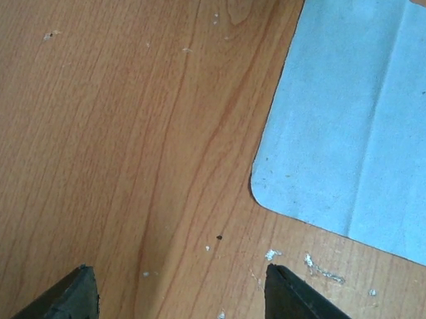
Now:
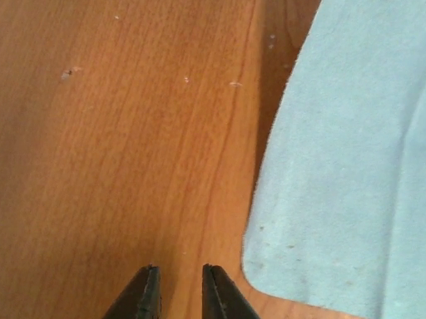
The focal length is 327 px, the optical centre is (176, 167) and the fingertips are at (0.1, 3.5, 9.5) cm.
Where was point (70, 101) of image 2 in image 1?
[51, 58]
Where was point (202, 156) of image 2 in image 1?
[160, 104]
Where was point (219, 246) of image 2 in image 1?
[172, 174]
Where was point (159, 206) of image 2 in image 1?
[124, 142]
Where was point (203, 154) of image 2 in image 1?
[160, 102]
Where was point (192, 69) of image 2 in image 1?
[153, 37]
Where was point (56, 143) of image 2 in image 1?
[38, 91]
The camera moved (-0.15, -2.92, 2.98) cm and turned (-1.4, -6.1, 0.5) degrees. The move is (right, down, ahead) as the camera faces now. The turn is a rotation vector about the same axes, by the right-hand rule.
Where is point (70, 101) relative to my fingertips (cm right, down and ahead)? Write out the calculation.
Same point in image 1: (51, 58)
Lens distortion: small
Without the rotation = (51, 58) rotated by (1.4, 6.1, -0.5) degrees = (88, 54)
Parallax in y = 54 − 101 = -47 px
Pixels from centre = 54 − 167 = -113 px
Depth = (focal length × move down − pixels from centre × move ahead) ÷ parallax = (327 × (-2.92) − (-113) × 2.98) ÷ (-47) = (-954.84 − (-336.74)) ÷ (-47) = -618.1 ÷ (-47) = 13.2 cm
Right of the camera = (x − centre x) × depth ÷ focal length = (70 − 176) × 13.2 ÷ 327 = -4.3 cm
Down from the camera = (y − centre y) × depth ÷ focal length = (101 − 167) × 13.2 ÷ 327 = -2.7 cm
Offset = (right, down, depth) − fingertips = (-4.3, -2.7, 13.2) − (0.1, 3.5, 9.5) = (-4.4, -6.2, 3.7) cm
Between the fingers? no
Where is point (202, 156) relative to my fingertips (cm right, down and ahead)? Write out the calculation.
Same point in image 1: (160, 104)
Lens distortion: small
Without the rotation = (160, 104) rotated by (1.4, 6.1, -0.5) degrees = (194, 96)
Parallax in y = 96 − 156 = -60 px
Pixels from centre = 96 − 167 = -71 px
Depth = (focal length × move down − pixels from centre × move ahead) ÷ parallax = (327 × (-2.92) − (-71) × 2.98) ÷ (-60) = (-954.84 − (-211.58)) ÷ (-60) = -743.26 ÷ (-60) = 12.4 cm
Right of the camera = (x − centre x) × depth ÷ focal length = (202 − 176) × 12.4 ÷ 327 = 1.0 cm
Down from the camera = (y − centre y) × depth ÷ focal length = (156 − 167) × 12.4 ÷ 327 = -0.4 cm
Offset = (right, down, depth) − fingertips = (1.0, -0.4, 12.4) − (0.1, 3.5, 9.5) = (0.9, -3.9, 2.9) cm
Between the fingers? no
